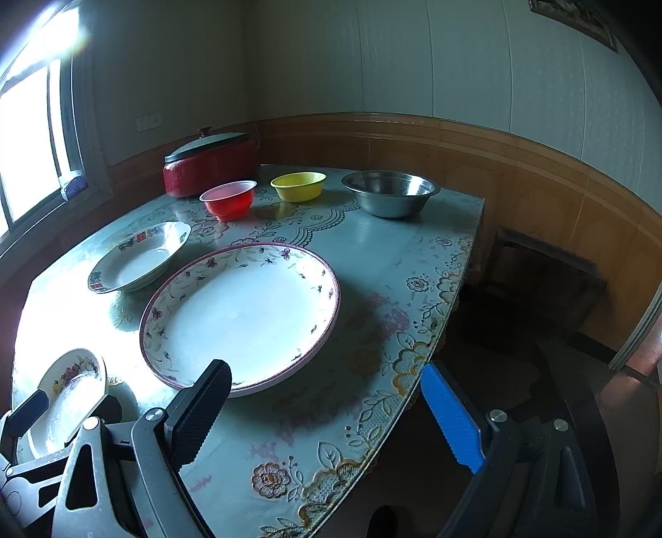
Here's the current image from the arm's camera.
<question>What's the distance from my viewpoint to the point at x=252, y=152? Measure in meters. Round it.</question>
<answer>0.68m</answer>
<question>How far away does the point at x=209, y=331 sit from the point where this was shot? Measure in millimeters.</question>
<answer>234mm</answer>
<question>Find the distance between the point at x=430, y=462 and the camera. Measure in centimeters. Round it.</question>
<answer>69cm</answer>
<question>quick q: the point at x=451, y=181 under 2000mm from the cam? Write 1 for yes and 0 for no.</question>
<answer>1</answer>
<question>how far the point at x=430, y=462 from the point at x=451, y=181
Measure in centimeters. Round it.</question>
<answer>123cm</answer>
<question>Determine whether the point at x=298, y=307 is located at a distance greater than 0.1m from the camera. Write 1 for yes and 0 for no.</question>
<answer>1</answer>
